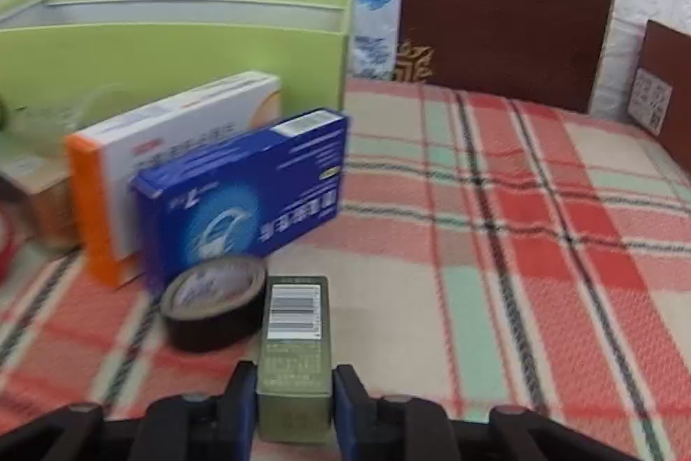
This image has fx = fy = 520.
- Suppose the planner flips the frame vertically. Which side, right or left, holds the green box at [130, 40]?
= left
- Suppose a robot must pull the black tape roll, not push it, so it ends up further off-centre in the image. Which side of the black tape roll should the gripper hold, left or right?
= left
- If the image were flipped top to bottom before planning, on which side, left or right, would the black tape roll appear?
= left
